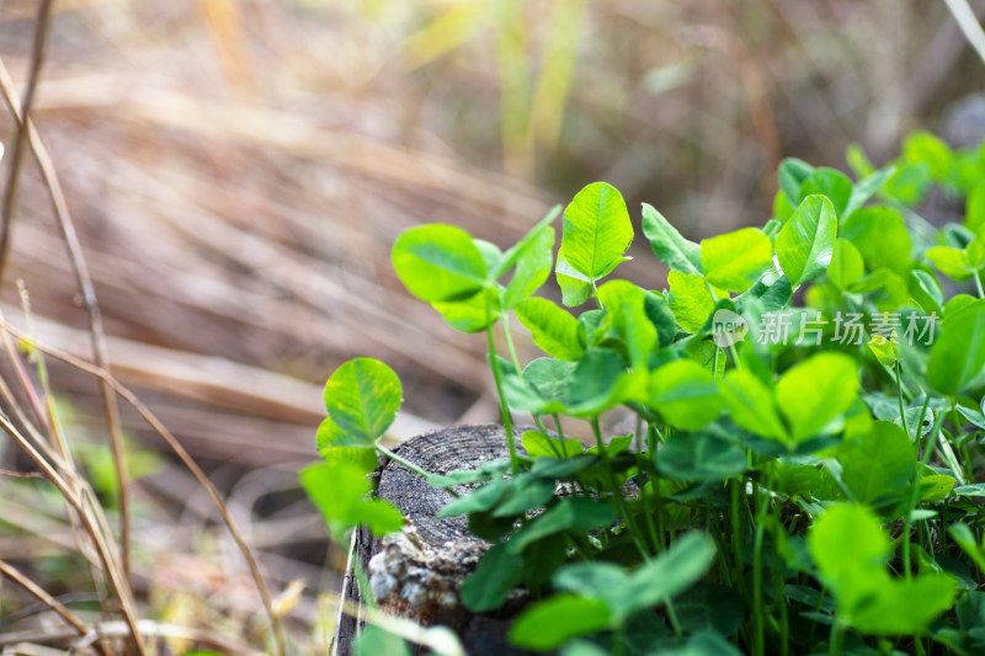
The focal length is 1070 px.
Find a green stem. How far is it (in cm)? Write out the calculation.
Position in the image: (915, 484)
Opposite edges: (903, 572), (930, 398)
Span in pixels = sqrt((930 - 903)^2 + (572 - 398)^2) = 176 px
Actual span: about 5.0 cm
Depth = focal length * actual span / span in pixels = 1070 * 5.0 / 176 = 30.4 cm
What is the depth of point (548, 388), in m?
0.322
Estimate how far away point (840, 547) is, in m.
0.262
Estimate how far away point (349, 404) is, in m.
0.345
